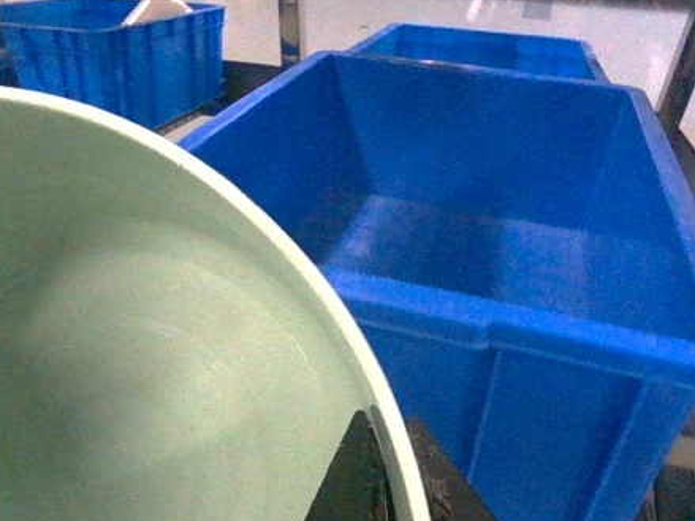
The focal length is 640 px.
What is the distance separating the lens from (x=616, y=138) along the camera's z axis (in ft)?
2.187

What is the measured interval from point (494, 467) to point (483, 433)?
0.094 feet

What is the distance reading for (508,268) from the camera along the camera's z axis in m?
0.666

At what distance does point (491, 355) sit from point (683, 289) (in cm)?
12.7

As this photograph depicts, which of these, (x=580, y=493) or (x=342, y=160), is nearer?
(x=580, y=493)

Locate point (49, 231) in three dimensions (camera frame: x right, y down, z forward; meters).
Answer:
(-0.049, -0.005, 0.103)

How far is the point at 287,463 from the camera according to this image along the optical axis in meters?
0.104

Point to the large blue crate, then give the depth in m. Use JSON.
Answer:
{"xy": [505, 258], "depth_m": 0.682}

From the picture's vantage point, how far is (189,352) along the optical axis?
0.360ft

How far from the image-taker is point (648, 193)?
48.7cm

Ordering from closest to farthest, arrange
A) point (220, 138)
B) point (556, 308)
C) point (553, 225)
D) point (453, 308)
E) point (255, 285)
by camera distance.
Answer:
point (255, 285), point (453, 308), point (220, 138), point (556, 308), point (553, 225)

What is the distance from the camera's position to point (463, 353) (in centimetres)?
31.1

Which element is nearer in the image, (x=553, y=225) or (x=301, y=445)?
(x=301, y=445)

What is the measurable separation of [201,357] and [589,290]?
57.6cm

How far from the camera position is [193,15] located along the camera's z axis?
1.070 m

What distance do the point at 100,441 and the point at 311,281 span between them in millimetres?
62

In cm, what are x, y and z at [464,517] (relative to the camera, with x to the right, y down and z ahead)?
(1.4, 3.0, 7.3)

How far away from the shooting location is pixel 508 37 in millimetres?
1079
